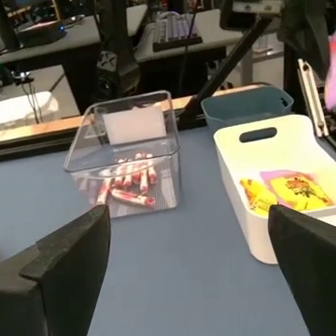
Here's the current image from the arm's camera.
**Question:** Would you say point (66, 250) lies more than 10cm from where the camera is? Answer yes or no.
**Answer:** No.

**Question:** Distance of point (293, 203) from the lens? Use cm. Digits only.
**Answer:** 38.0

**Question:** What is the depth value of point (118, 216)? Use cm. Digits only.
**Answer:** 44.7

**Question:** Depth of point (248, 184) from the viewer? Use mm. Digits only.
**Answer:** 399

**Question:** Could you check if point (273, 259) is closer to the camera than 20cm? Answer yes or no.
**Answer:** No.

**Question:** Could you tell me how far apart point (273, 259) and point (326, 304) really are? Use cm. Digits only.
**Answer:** 27.4

